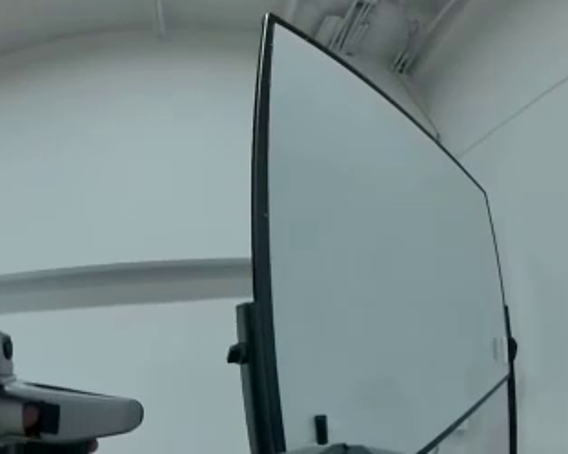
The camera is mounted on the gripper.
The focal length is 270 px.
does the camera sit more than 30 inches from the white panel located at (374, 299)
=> no
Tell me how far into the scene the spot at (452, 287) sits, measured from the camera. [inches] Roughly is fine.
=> roughly 26 inches
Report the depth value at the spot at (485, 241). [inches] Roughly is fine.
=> roughly 39 inches
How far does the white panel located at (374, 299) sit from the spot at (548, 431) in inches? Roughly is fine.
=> roughly 53 inches
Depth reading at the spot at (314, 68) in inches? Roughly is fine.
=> roughly 22 inches
